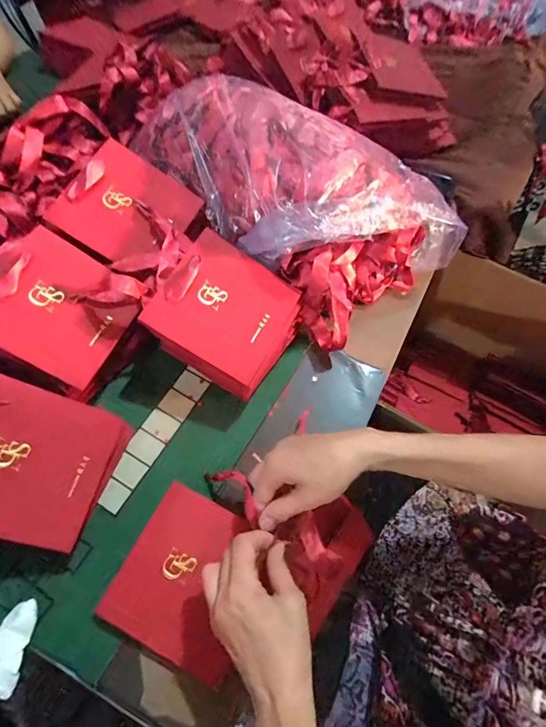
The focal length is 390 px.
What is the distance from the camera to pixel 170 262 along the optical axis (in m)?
0.451

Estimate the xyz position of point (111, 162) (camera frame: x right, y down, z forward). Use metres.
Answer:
(-0.200, -0.250, 0.480)

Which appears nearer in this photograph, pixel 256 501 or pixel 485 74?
pixel 256 501

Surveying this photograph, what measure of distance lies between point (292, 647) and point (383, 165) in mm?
522

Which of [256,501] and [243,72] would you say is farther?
[243,72]

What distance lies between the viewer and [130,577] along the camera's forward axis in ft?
1.270

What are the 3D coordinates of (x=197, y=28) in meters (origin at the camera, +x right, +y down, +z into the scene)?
(-0.166, -0.736, 0.851)

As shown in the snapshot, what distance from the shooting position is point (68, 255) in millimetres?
449

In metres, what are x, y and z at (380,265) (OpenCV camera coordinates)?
(0.149, -0.136, 0.536)

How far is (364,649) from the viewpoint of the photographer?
43.3cm

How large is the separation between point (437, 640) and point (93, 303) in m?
0.513

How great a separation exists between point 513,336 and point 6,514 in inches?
36.07

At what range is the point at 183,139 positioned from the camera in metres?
0.518

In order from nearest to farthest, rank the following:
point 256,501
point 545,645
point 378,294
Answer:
point 545,645 < point 256,501 < point 378,294

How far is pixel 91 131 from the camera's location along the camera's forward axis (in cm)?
57.7

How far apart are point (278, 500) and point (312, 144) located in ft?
1.354

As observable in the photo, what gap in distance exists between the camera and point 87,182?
1.540 feet

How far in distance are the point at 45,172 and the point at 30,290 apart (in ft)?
0.718

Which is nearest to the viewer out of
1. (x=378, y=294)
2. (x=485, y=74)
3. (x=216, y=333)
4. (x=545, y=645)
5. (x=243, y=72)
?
(x=545, y=645)

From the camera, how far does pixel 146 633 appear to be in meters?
0.370

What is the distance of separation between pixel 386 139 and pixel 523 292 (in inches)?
14.94

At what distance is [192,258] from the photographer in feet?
1.478

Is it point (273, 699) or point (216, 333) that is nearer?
point (273, 699)
